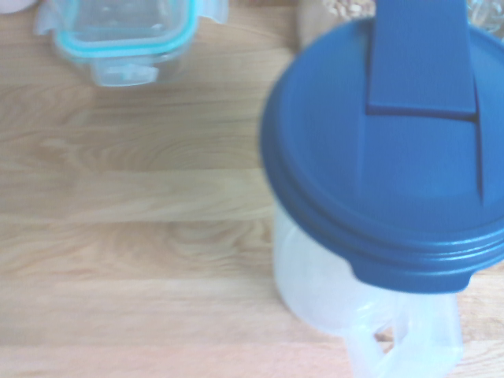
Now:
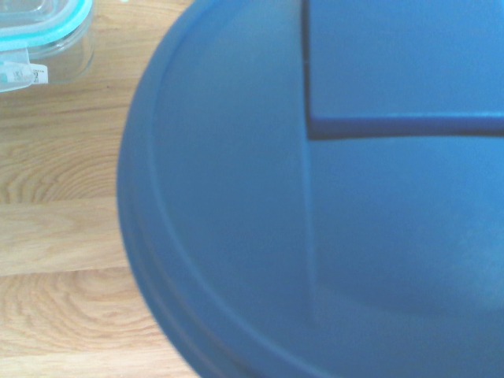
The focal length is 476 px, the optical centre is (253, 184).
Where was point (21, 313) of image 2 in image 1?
[131, 249]
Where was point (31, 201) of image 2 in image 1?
[139, 170]
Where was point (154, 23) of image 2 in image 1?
[233, 40]
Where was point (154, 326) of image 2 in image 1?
[229, 265]
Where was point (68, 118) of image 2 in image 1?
[167, 110]
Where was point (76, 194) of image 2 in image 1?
[172, 167]
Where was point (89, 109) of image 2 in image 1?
[182, 104]
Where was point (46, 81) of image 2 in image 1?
[155, 80]
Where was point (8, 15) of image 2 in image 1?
[132, 29]
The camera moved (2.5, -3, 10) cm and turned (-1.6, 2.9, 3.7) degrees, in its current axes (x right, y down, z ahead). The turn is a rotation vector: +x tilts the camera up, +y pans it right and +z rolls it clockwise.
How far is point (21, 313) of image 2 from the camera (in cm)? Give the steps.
In image 1: (131, 249)
Lens distortion: small
Corrected for the turn = (131, 249) rotated by (1.6, -2.9, -3.7) degrees = (110, 245)
Parallax in x = 110 - 21 = 89 px
Pixels from centre = 110 - 253 = -143 px
Depth = (focal length * move right - pixels from centre * move ahead) / parallax = (476 * 2.5 - (-143) * 10) / 89 = (1190 - (-1430)) / 89 = 2620 / 89 = 29.4 cm
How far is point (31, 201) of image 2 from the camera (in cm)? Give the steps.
In image 1: (139, 170)
Lens distortion: small
Corrected for the turn = (139, 170) rotated by (1.6, -2.9, -3.7) degrees = (112, 165)
Parallax in x = 112 - 31 = 81 px
Pixels from centre = 112 - 253 = -141 px
Depth = (focal length * move right - pixels from centre * move ahead) / parallax = (476 * 2.5 - (-141) * 10) / 81 = (1190 - (-1410)) / 81 = 2600 / 81 = 32.1 cm
